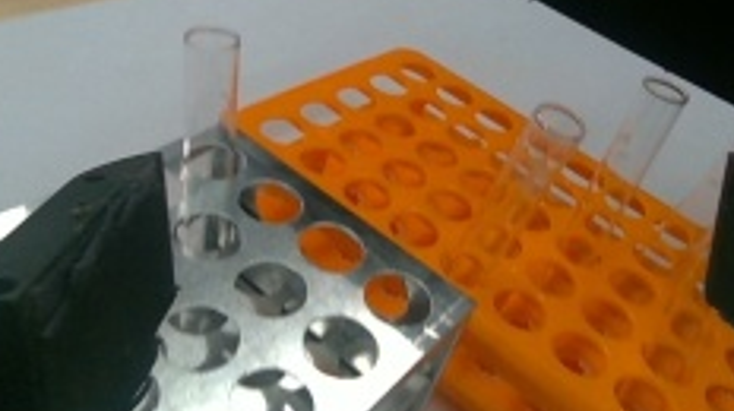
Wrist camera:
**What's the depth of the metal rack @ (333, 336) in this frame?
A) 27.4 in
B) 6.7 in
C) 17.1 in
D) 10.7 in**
B)

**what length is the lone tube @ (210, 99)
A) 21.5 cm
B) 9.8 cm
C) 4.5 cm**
C)

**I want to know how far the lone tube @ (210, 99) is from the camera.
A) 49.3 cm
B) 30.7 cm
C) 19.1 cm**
C)

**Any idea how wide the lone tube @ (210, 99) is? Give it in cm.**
1.4 cm.

